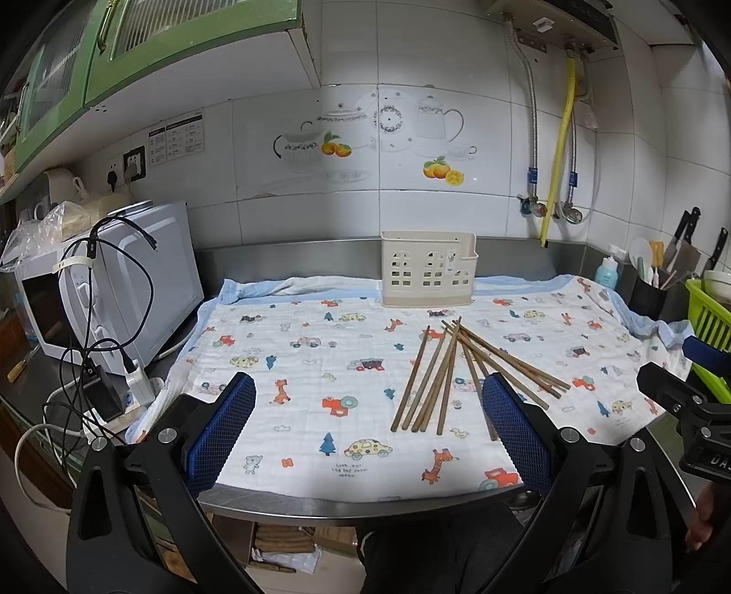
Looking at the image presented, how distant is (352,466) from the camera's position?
0.259 metres

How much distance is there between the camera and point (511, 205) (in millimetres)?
630

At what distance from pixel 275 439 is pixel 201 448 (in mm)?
261

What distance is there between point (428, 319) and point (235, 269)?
0.458 m

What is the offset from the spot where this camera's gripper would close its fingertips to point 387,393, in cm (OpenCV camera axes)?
(2.6, 9.6, 22.8)

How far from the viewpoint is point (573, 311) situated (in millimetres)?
525

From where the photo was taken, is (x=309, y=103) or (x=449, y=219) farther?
(x=449, y=219)

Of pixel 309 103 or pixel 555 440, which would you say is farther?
pixel 309 103

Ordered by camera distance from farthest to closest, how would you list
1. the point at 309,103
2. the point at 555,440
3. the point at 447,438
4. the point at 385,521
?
the point at 309,103
the point at 447,438
the point at 385,521
the point at 555,440

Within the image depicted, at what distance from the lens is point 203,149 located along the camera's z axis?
511mm

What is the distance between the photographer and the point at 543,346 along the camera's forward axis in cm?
42.7

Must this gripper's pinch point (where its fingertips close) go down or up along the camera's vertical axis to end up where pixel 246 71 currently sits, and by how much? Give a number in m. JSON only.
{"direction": "up", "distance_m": 0.404}

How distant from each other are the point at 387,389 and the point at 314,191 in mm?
446

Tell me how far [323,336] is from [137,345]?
1.094 ft

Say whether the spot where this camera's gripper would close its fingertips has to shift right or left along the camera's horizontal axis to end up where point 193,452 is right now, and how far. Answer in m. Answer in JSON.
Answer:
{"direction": "left", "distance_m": 0.050}

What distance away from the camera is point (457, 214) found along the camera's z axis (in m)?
0.635

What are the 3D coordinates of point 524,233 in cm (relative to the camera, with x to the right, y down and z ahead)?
(42.1, -16.7, 66.5)

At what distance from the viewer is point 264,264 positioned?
2.048 feet

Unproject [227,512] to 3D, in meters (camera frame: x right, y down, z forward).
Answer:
(-0.146, 0.225, 0.199)

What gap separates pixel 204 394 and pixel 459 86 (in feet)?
2.575

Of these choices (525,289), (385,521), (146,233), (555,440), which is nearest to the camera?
(555,440)

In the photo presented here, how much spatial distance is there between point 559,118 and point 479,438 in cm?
79.3

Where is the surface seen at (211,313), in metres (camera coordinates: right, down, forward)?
(-0.343, 0.039, 0.546)

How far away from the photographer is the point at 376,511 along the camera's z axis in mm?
213

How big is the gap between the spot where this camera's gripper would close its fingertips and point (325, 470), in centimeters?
19.8

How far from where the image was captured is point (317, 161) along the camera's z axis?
22.07 inches

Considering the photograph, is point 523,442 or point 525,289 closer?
point 523,442
